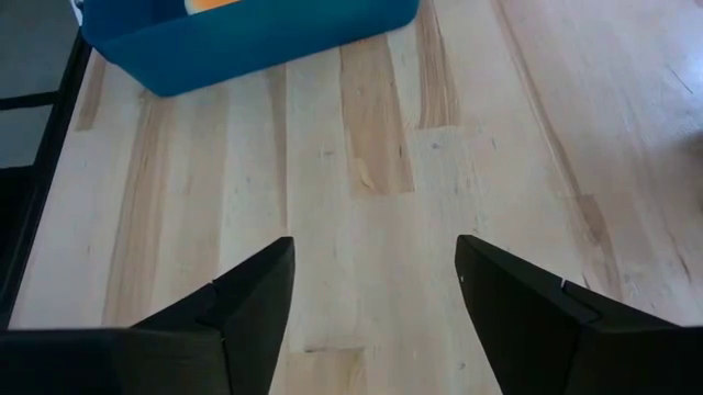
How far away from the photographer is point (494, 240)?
0.220m

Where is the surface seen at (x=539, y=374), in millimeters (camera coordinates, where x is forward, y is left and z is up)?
(69, -37, -35)

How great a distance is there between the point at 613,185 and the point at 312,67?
23.3cm

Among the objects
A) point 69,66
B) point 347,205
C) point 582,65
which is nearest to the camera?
point 347,205

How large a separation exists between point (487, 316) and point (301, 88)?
241 mm

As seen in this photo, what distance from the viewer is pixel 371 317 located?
209mm

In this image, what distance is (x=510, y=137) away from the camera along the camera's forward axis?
0.247 meters

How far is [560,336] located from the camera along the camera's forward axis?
0.208ft

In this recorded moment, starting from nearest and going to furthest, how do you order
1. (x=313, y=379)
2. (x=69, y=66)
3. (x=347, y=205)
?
(x=313, y=379) → (x=347, y=205) → (x=69, y=66)

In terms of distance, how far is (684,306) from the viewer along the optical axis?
19.4 cm

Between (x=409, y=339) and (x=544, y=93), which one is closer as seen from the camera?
(x=409, y=339)

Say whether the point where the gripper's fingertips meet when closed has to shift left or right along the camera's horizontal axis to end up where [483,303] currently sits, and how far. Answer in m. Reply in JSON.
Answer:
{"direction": "right", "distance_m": 0.023}

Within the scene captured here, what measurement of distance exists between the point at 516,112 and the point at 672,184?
0.341 feet

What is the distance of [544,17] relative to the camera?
11.36 inches

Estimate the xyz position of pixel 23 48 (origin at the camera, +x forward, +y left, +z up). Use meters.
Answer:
(0.351, 0.323, 0.146)

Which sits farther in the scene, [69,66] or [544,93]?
[69,66]

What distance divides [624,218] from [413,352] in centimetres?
15.2

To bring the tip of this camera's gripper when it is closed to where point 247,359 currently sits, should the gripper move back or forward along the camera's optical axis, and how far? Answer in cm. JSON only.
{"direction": "back", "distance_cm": 4.1}

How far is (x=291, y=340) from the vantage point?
209mm

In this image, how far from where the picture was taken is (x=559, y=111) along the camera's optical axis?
0.252 m

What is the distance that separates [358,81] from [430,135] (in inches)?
2.92

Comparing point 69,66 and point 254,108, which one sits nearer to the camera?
point 254,108

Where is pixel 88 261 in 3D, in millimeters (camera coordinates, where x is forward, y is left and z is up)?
(245, 181, -45)

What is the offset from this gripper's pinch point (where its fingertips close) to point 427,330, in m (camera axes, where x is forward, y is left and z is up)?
(0.094, -0.034, -0.058)

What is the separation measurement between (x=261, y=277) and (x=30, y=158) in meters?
0.325

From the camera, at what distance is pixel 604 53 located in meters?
0.267

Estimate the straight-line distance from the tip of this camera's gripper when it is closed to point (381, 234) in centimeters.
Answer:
12.1
